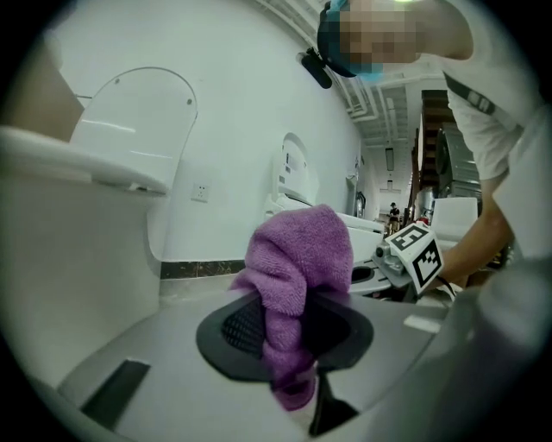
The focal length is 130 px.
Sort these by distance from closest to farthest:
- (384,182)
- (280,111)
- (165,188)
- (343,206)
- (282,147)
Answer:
(165,188)
(282,147)
(280,111)
(343,206)
(384,182)

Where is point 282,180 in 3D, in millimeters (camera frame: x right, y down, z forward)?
(31, -236, 764)

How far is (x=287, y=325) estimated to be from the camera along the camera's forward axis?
3.33 inches

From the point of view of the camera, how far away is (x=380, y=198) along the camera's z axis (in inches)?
194.36

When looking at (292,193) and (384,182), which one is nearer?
(292,193)

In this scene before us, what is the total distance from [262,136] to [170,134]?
614 mm

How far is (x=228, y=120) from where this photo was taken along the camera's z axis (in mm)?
603

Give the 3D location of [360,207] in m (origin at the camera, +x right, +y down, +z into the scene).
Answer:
(1.291, -0.194, 1.831)

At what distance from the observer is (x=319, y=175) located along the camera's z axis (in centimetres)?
130.0

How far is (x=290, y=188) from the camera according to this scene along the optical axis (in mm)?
814

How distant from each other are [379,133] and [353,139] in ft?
3.526

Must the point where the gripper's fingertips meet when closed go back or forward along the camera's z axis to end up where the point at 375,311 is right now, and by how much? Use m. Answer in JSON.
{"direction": "back", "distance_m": 0.056}

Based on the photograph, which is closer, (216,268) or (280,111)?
(216,268)

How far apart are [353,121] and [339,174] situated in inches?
58.85

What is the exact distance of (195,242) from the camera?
59.6cm

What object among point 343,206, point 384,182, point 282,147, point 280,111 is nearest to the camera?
point 282,147

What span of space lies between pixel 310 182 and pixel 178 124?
2.911ft

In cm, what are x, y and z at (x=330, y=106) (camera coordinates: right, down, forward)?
(72.6, -154.4, 136.4)

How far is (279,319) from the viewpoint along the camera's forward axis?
8.5 cm

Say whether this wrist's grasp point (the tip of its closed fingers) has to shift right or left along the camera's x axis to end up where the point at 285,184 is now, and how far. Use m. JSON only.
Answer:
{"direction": "right", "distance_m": 0.039}

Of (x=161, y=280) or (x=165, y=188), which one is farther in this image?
(x=161, y=280)

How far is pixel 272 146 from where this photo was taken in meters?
0.836

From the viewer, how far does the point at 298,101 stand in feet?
3.123

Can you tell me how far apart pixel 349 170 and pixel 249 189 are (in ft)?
6.374

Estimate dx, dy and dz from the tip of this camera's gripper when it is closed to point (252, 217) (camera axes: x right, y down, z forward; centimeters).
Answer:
(-16.6, -7.2, 70.0)

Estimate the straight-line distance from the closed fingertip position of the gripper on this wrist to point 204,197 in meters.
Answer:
0.637

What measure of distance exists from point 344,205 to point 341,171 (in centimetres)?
52.5
